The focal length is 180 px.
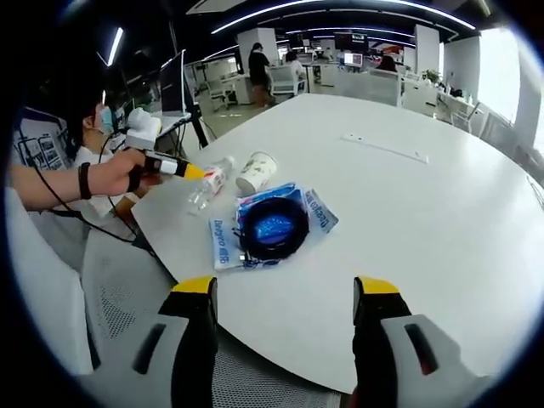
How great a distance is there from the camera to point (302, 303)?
0.214 m

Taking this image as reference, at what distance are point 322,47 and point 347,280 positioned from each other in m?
6.320

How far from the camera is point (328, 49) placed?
13.303ft

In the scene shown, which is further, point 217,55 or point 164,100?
point 217,55

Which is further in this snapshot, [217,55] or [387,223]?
[217,55]

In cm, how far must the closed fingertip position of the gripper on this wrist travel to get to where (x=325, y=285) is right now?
13.2

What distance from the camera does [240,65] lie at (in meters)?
4.284

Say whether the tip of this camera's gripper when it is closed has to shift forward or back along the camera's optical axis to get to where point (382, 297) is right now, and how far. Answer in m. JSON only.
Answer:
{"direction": "back", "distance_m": 0.051}

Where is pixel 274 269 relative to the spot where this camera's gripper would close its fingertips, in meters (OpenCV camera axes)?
(-0.019, 0.052, 0.130)

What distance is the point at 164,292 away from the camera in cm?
23.9

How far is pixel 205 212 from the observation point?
369 mm

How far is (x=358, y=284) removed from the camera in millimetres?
96

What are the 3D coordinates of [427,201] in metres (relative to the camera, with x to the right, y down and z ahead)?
(0.323, 0.007, 0.297)

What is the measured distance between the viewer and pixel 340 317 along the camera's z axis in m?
0.189

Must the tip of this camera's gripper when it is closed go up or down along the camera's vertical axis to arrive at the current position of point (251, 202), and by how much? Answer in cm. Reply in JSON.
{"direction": "up", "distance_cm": 4.8}

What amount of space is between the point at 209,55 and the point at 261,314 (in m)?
6.308

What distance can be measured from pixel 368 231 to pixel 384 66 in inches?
103.32

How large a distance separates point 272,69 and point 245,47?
2.901 metres

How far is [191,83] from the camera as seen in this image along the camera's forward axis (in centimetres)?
415.4

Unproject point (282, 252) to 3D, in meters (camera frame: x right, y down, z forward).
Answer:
(0.004, 0.081, 0.260)

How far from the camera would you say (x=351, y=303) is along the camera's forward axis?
0.659 feet

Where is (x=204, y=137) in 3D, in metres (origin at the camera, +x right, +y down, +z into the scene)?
(-0.346, -0.280, 0.734)

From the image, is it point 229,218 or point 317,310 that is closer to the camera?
point 317,310

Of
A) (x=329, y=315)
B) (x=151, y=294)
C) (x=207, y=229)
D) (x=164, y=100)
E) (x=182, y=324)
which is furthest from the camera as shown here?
(x=164, y=100)

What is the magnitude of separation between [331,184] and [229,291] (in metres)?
0.289

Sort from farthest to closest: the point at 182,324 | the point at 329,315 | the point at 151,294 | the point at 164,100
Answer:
the point at 164,100
the point at 151,294
the point at 329,315
the point at 182,324

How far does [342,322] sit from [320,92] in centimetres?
490.0
